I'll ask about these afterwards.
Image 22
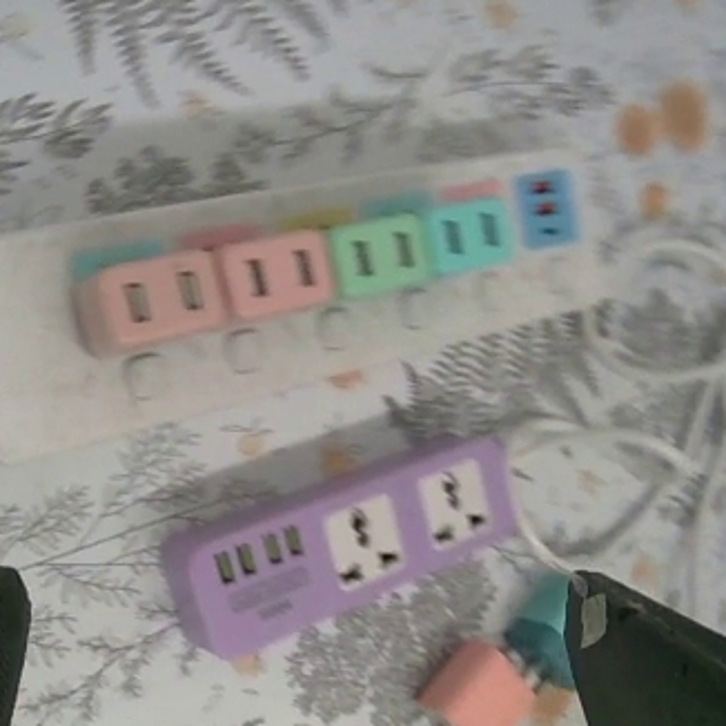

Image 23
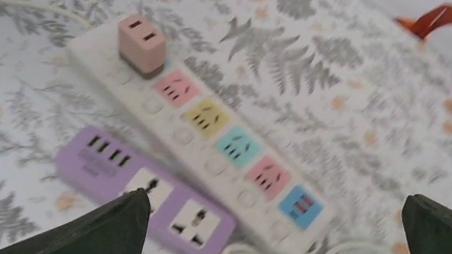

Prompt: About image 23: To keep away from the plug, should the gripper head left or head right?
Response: Right.

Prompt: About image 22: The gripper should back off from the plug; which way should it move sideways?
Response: Left.

